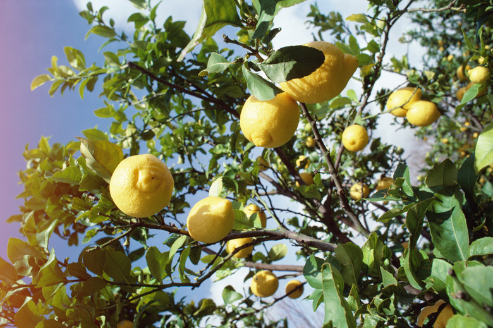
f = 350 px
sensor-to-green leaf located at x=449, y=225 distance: 39.2 cm
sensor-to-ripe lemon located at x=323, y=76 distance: 36.5 cm
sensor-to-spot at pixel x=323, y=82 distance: 36.6 cm
